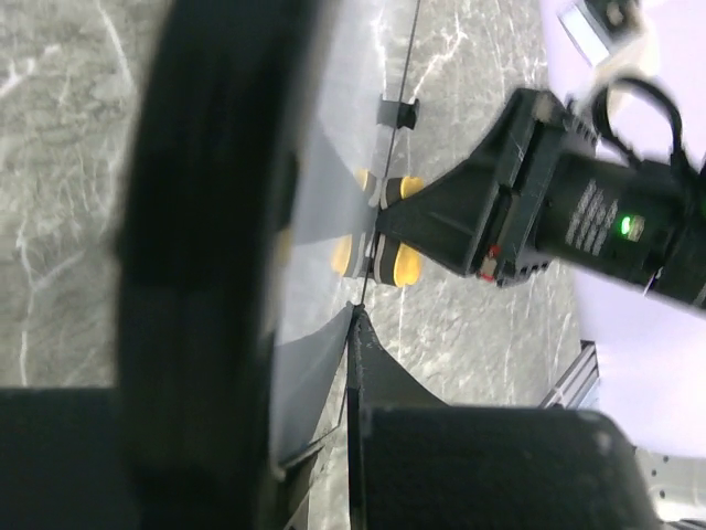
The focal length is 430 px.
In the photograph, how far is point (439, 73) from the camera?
0.458m

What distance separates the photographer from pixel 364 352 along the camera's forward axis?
102mm

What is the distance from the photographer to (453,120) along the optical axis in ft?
1.561

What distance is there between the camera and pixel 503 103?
55.6 cm

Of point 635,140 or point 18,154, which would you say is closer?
point 18,154

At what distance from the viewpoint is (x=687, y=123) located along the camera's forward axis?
0.608m

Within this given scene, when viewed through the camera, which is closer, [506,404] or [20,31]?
[506,404]

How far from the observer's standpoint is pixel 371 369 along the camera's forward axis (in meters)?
0.091

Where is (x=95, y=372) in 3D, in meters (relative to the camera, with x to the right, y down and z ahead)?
(-0.139, 0.057, 0.232)

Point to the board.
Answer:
(331, 166)

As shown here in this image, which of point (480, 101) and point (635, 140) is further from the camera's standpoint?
point (635, 140)

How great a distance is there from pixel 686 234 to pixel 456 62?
1.202 ft

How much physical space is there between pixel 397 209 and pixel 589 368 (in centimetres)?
67.9

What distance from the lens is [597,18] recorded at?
214mm

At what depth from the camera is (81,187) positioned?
228 mm

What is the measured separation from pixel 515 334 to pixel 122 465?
59.8 centimetres

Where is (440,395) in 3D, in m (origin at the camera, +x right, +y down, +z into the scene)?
(0.094, 0.135, 0.455)

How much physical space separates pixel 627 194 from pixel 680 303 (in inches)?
2.16
